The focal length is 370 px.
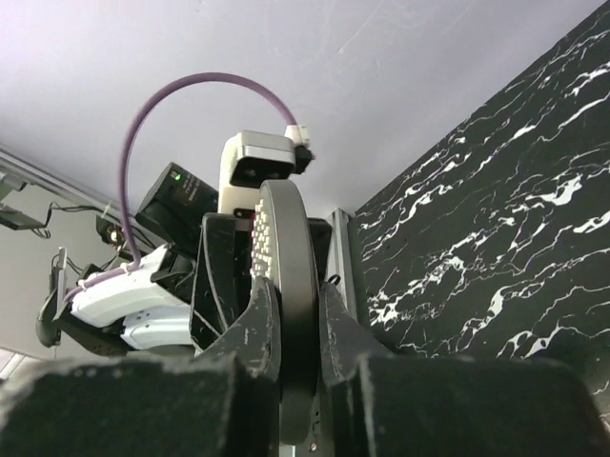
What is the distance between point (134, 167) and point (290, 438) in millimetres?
719

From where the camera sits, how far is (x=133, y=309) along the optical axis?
47.8cm

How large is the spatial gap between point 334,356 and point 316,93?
59.8cm

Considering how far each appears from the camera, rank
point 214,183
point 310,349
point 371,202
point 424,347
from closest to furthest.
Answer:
point 310,349 < point 424,347 < point 371,202 < point 214,183

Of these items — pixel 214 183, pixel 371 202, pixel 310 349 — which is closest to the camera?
pixel 310 349

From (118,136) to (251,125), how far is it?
248 millimetres

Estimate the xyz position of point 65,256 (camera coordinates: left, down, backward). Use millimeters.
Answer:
(454, 45, -689)

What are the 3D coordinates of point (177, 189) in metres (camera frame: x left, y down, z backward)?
(0.118, -0.039, -0.336)

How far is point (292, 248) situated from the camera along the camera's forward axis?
12.4 cm

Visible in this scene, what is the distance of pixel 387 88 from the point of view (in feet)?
1.977

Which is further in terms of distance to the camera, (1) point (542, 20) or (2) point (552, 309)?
(1) point (542, 20)

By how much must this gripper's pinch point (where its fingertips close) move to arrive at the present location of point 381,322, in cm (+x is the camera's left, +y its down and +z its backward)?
(-10.4, 10.6, -37.2)

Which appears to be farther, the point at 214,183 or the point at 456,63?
the point at 214,183

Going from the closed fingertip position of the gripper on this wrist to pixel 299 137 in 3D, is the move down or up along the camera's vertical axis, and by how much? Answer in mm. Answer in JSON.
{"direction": "up", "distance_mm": 92}

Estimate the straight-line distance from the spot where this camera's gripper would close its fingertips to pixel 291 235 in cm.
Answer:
2.9

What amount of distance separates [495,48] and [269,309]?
2.015 ft

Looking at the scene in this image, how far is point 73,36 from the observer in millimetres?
560

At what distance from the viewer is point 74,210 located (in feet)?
2.535

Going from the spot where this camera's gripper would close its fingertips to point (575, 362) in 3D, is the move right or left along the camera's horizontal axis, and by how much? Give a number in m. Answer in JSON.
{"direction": "right", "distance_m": 0.229}

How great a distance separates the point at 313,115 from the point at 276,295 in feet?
1.867

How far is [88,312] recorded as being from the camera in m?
0.483

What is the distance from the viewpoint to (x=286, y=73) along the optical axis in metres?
0.593

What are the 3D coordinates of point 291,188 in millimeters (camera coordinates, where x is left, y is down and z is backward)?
(7, -17, -140)

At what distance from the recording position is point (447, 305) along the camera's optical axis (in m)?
0.448

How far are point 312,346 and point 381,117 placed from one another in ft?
1.935

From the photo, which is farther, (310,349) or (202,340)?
(202,340)

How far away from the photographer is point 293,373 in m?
0.108
